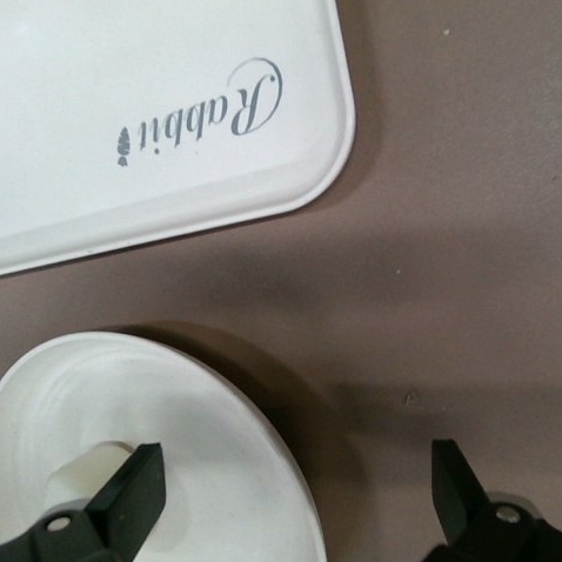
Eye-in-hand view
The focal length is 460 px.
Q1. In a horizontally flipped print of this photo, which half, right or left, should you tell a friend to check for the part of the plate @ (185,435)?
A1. right

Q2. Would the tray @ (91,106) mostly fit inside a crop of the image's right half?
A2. no

